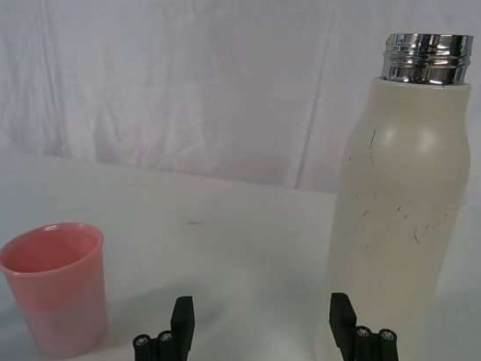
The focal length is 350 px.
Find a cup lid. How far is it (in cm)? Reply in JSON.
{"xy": [427, 59], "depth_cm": 16.2}
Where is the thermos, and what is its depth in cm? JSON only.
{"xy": [401, 232], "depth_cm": 17.9}
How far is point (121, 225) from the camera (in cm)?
44.4
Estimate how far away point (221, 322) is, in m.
0.294
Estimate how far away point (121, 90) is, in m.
0.658
